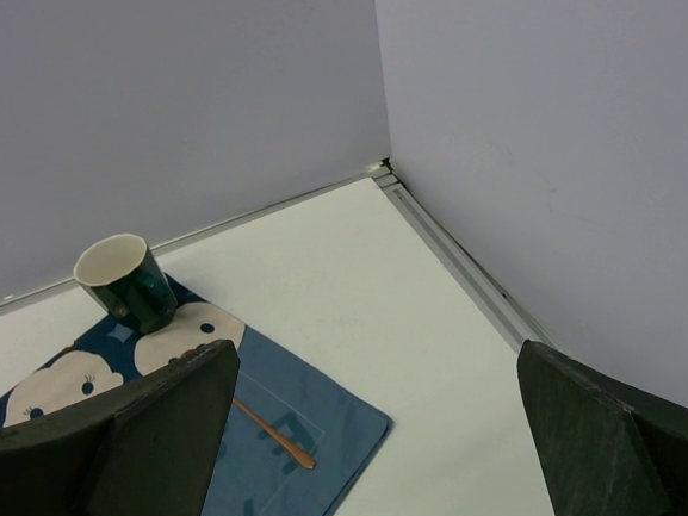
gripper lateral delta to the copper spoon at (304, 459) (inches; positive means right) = -2.7
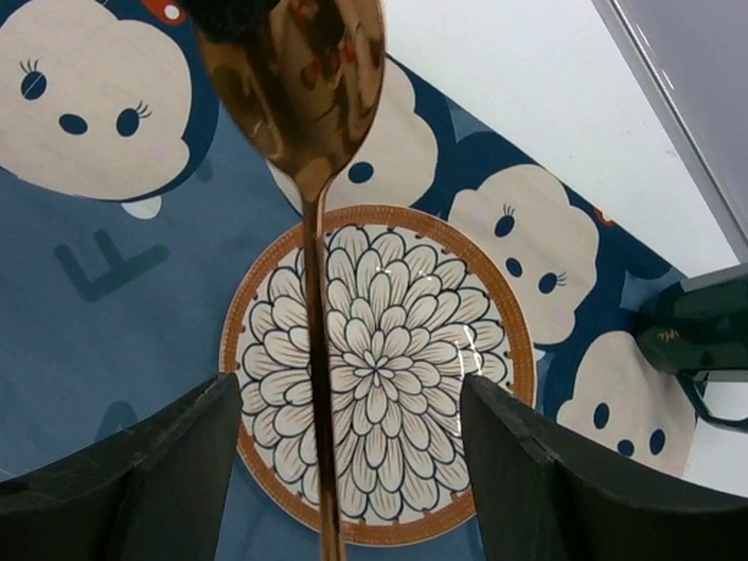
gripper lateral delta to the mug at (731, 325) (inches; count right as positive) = 9.7
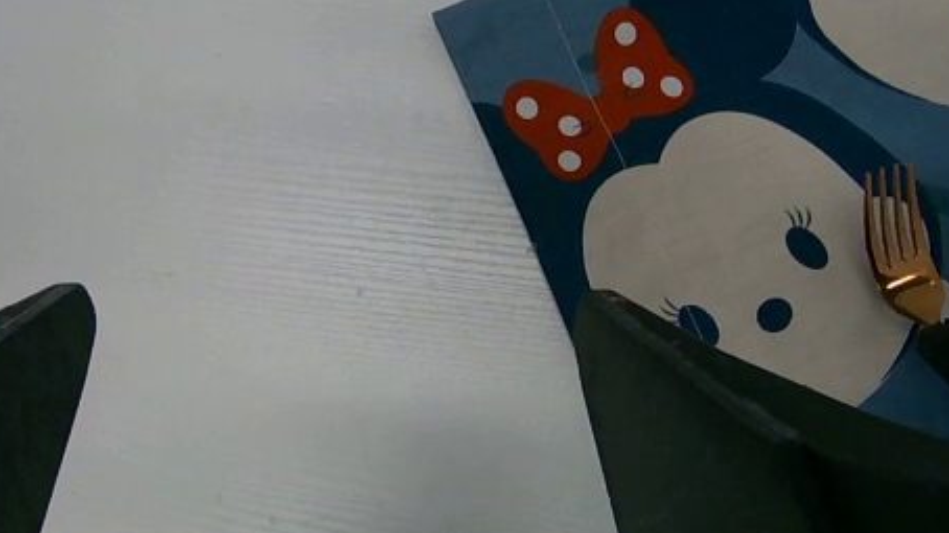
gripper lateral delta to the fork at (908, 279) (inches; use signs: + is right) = 8.7
